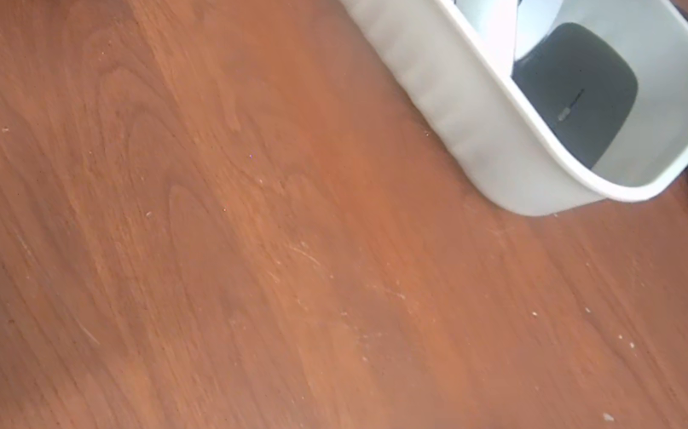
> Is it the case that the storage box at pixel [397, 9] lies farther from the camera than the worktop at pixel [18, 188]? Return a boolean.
true
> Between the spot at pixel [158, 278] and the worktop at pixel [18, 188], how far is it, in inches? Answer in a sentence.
The distance separating the worktop at pixel [18, 188] and the spot at pixel [158, 278] is roughly 2.8 in.
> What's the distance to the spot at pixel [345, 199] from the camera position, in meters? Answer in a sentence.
In this image, the depth of the spot at pixel [345, 199] is roughly 0.309 m.
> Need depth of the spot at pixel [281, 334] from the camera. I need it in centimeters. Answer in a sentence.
Along the camera's viewing axis, the spot at pixel [281, 334] is 26.8 cm out.
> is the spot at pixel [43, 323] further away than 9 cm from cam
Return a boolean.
true
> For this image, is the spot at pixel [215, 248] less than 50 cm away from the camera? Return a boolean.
true
